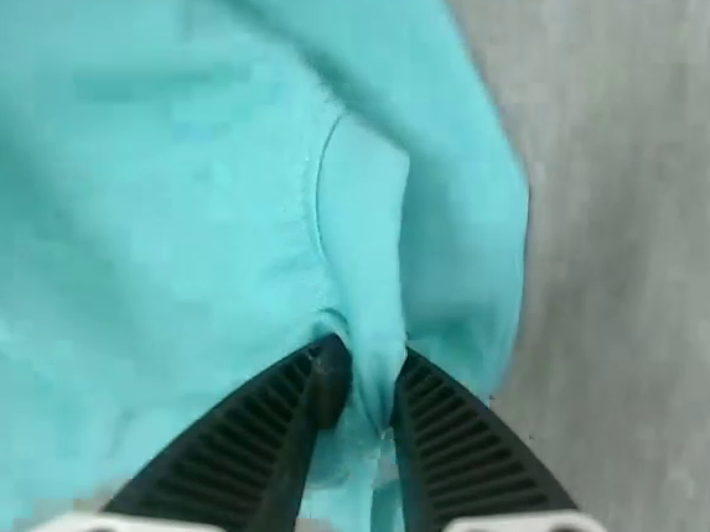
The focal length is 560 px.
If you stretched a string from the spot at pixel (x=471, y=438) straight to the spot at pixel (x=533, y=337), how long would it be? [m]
around 0.100 m

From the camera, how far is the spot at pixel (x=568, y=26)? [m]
around 0.168 m

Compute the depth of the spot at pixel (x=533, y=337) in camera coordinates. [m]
around 0.189 m

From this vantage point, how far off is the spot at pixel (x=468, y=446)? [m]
around 0.096 m

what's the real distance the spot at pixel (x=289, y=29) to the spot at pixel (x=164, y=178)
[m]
around 0.053 m

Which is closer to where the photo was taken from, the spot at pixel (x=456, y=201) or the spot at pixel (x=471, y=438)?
the spot at pixel (x=471, y=438)

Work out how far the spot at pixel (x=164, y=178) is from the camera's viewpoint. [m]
around 0.157 m

